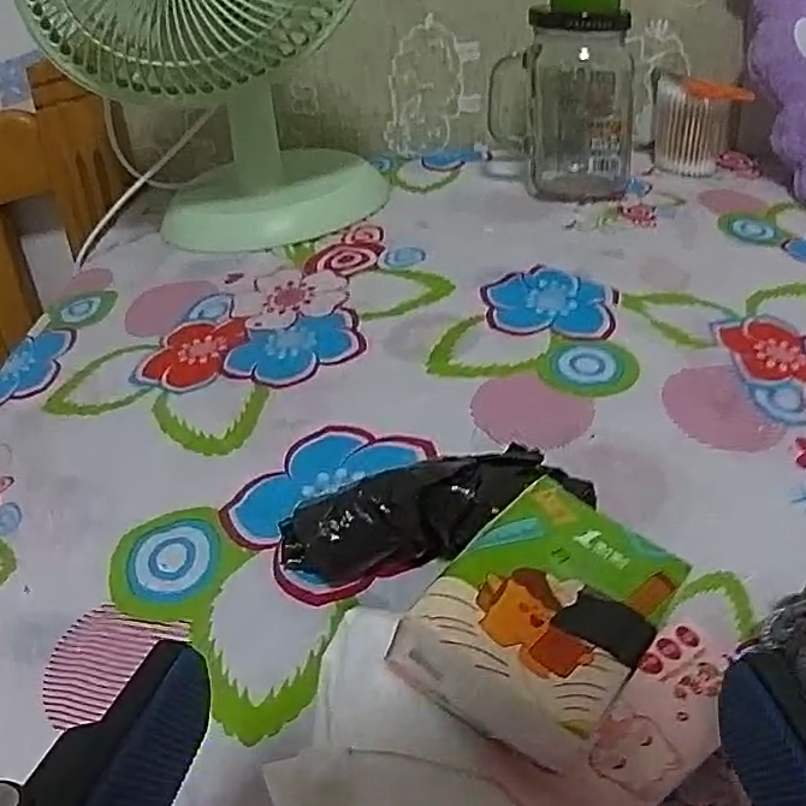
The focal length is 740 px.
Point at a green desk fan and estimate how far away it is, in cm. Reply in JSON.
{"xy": [201, 9], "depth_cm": 33.1}
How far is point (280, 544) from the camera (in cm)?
26.2
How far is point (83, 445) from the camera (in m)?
0.311
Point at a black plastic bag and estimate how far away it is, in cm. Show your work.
Position in the image: (418, 520)
Edge pixels: (274, 559), (561, 469)
Size in pixels = sqrt((561 - 274)**2 + (559 - 469)**2) = 301 px
True size ~ 10.2 cm
Depth = focal length * true size / size in pixels = 740 * 10.2 / 301 = 25.1 cm
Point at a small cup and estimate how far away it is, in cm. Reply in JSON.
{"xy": [694, 123], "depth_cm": 52.9}
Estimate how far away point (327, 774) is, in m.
0.154
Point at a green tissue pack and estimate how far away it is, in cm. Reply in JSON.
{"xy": [550, 634], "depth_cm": 17.2}
